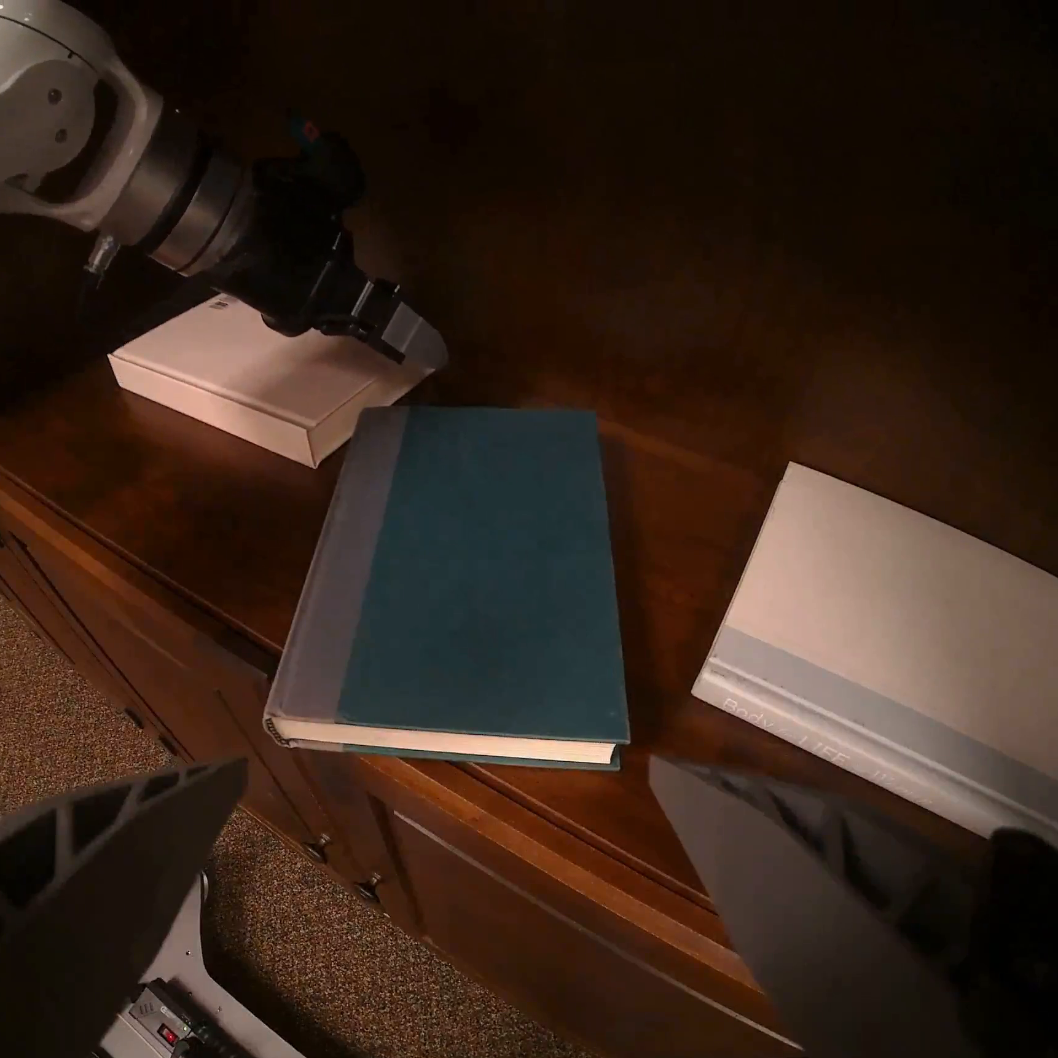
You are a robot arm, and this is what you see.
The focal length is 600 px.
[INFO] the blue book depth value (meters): 0.306
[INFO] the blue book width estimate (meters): 0.160
